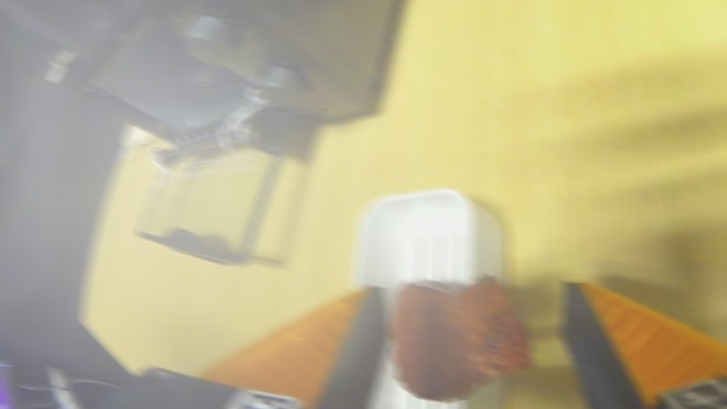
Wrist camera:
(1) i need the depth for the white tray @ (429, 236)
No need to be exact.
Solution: 27 cm
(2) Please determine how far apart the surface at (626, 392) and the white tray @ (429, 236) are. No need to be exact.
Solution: 19 cm
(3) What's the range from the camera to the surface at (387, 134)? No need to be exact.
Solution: 33 cm
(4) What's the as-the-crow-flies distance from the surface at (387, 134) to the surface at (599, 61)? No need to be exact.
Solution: 17 cm
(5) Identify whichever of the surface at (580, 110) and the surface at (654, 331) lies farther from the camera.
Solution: The surface at (580, 110)
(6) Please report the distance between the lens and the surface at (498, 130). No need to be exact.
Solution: 27 cm
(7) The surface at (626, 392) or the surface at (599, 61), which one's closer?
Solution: The surface at (626, 392)
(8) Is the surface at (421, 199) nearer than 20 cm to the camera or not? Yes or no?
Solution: No
